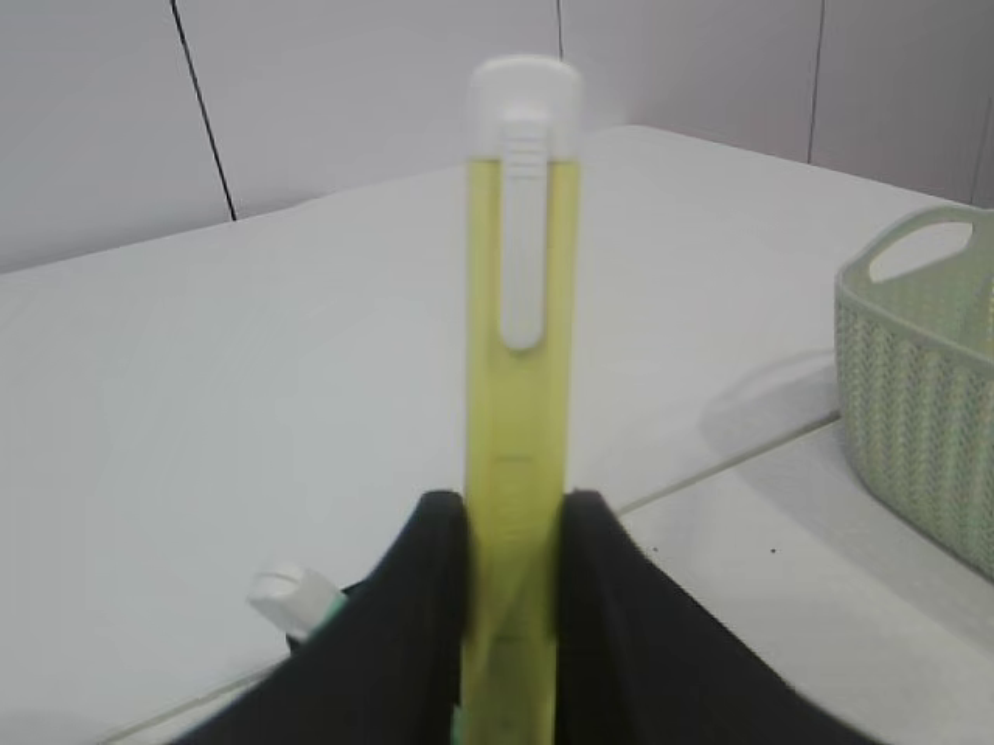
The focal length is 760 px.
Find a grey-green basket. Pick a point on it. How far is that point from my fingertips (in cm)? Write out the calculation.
Where the fingertips would meet: pixel (512, 548), depth ≈ 12.0 cm
Grey-green basket: pixel (912, 332), depth ≈ 26.3 cm
Forward = object depth − fingertip depth = 26.3 − 12.0 = 14.3 cm
Right of the fingertips ≈ 13.9 cm
Down from the fingertips ≈ -3.7 cm
Distance = √(forward² + right² + down²) = √(14.3² + 13.9² + (-3.7)²) = 20.3 cm
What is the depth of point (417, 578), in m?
0.09
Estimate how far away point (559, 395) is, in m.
0.10
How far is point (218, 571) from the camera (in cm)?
32.9
